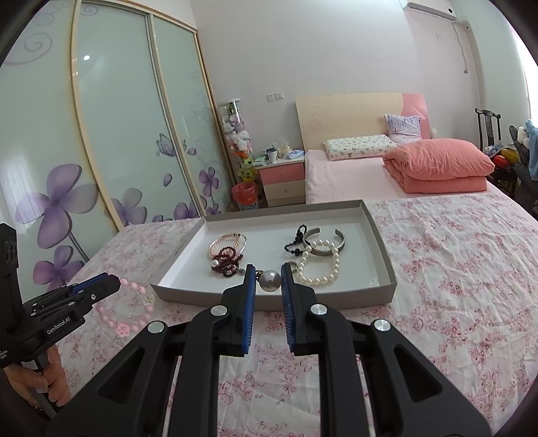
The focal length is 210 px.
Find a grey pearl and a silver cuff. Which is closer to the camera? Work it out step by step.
Grey pearl: pixel (269, 281), depth: about 11.9 cm
Silver cuff: pixel (311, 232), depth: about 33.9 cm
Compare the depths: 11.9 < 33.9
Closer: grey pearl
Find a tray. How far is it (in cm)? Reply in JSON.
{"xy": [185, 279], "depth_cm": 31.2}
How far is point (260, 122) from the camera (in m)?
2.089
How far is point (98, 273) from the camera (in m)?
0.375
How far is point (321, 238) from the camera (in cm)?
33.2
